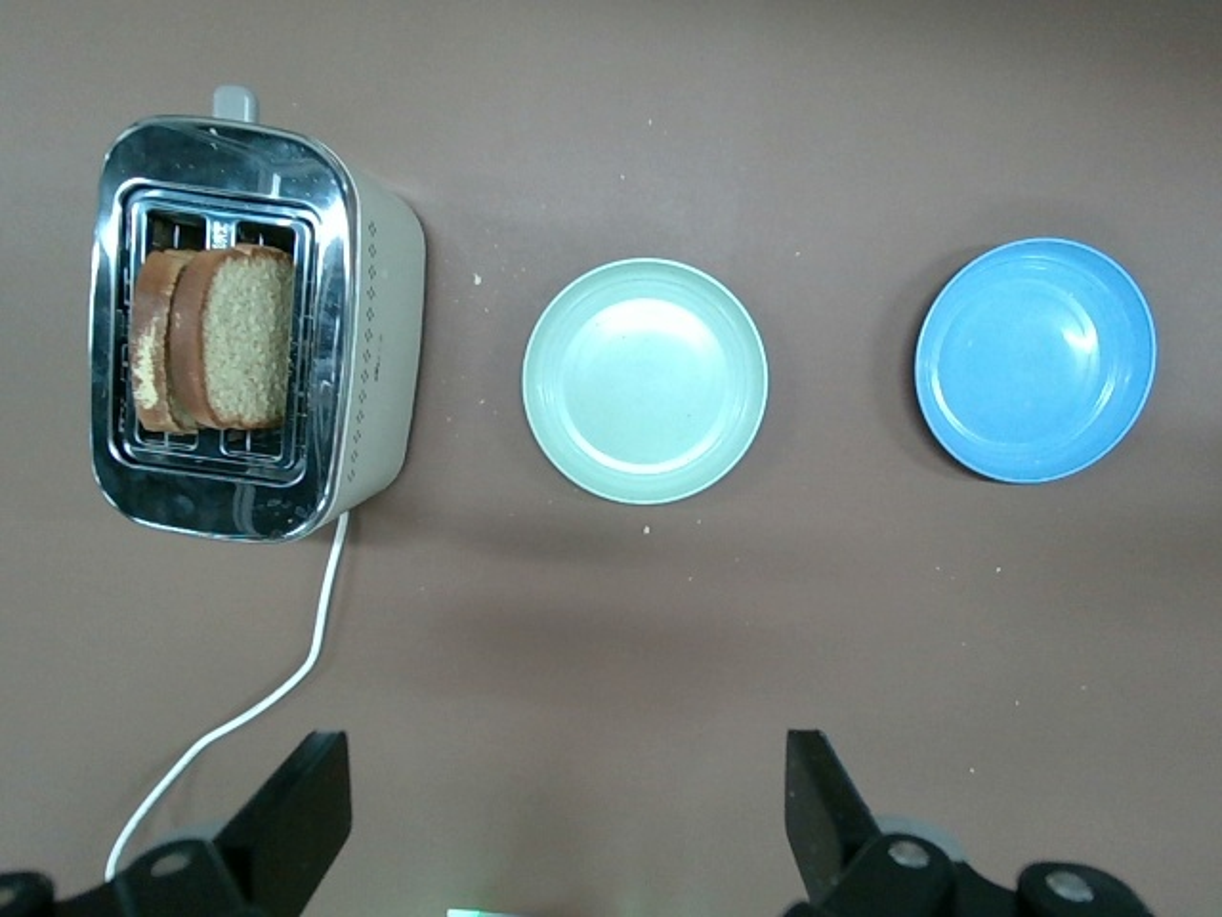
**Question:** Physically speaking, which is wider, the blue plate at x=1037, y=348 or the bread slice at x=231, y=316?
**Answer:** The blue plate.

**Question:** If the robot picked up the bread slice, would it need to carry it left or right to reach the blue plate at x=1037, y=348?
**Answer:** Right.

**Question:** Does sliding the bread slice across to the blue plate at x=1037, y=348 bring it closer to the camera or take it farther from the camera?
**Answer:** Farther.

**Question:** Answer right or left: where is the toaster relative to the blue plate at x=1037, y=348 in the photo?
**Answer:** Left.

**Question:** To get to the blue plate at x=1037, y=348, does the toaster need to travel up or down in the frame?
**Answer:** Down.

